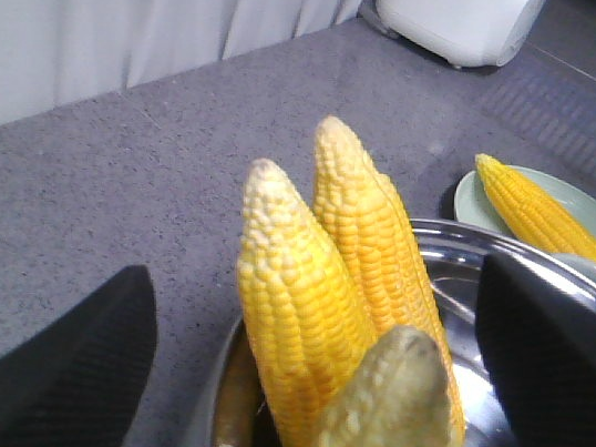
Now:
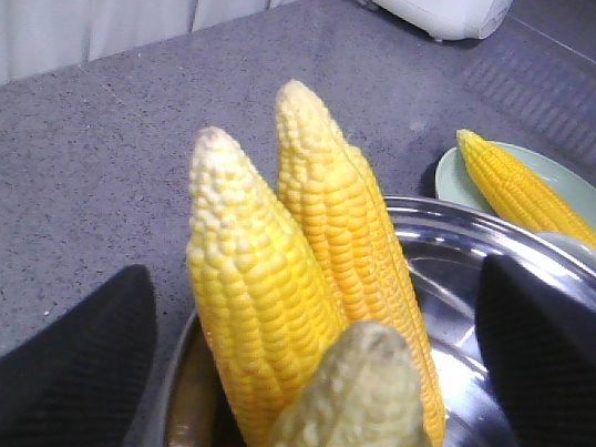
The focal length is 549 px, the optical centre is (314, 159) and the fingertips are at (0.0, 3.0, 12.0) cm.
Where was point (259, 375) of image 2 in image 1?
[299, 377]
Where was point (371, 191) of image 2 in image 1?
[399, 214]
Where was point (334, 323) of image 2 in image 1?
[364, 332]
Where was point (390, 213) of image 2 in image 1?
[415, 234]
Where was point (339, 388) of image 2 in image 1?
[380, 382]
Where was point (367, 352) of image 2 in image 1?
[404, 351]
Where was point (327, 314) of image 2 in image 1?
[359, 324]
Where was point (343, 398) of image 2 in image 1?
[383, 390]
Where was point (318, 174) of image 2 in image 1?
[351, 199]
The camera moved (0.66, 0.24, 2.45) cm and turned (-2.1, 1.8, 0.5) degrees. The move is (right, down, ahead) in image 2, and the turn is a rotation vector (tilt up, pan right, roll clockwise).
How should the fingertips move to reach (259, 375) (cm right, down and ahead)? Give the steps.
Match in image 1: (299, 377)
Lens distortion: small
Corrected for the turn = (299, 377) rotated by (2.1, -1.8, -0.5) degrees = (284, 354)
Disparity in x = 284 − 259 = 25 px
Pixels from centre = 284 − 314 = -30 px
Depth = (focal length × move right − pixels from centre × move ahead) / disparity = (549 × 0.66 − (-30) × 2.45) / 25 = (362.34 − (-73.5)) / 25 = 435.84 / 25 = 17.4 cm
Right of the camera = (x − centre x) × depth / focal length = (259 − 314) × 17.4 / 549 = -1.7 cm
Down from the camera = (y − centre y) × depth / focal length = (375 − 159) × 17.4 / 549 = 6.8 cm
From the fingertips = (right, down, depth) − fingertips = (-1.7, 6.8, 17.4) − (0.0, 3.0, 12.0) = (-1.7, 3.8, 5.4) cm
Between the fingers? no
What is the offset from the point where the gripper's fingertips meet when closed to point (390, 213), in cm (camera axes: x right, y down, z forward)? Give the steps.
Match in image 1: (415, 234)
Lens distortion: small
Corrected for the turn = (415, 234) rotated by (2.1, -1.8, -0.5) degrees = (397, 212)
Disparity in x = 397 − 390 = 7 px, too small to triangulate
Depth ≈ 28.5 cm
Right of the camera = (x − centre x) × depth / focal length = (390 − 314) × 28.5 / 549 = 3.9 cm
Down from the camera = (y − centre y) × depth / focal length = (213 − 159) × 28.5 / 549 = 2.8 cm
From the fingertips = (right, down, depth) − fingertips = (3.9, 2.8, 28.5) − (0.0, 3.0, 12.0) = (3.9, -0.2, 16.5) cm
Between the fingers? no
